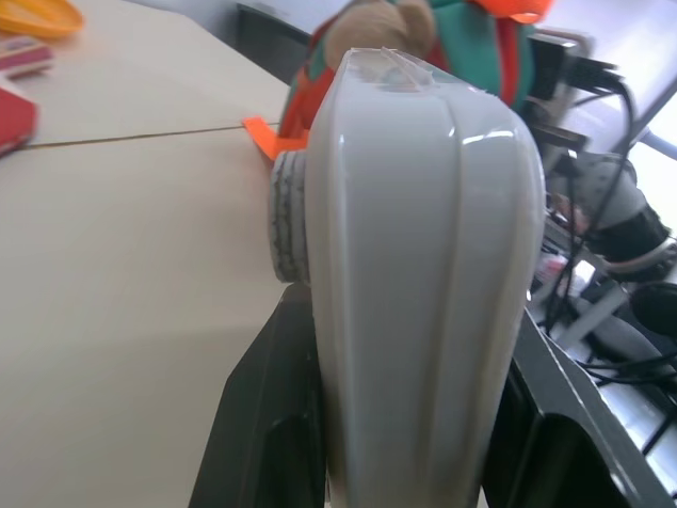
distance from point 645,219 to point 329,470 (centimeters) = 39.8
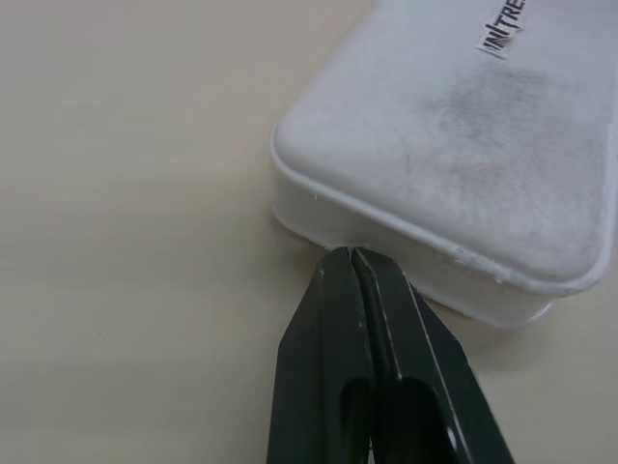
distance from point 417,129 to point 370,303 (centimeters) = 4.8
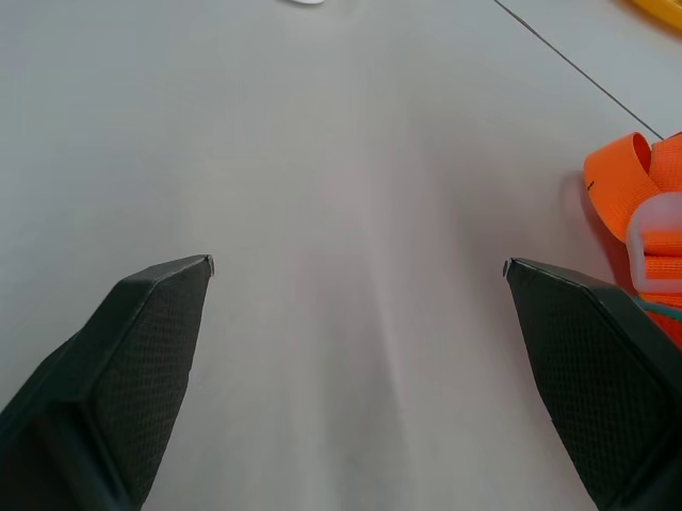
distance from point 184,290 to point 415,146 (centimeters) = 14.6
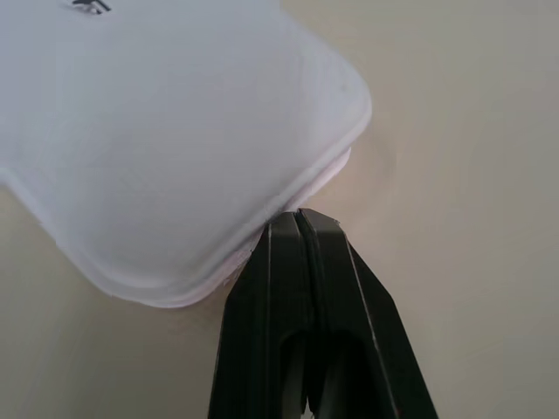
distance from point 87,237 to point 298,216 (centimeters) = 5.3
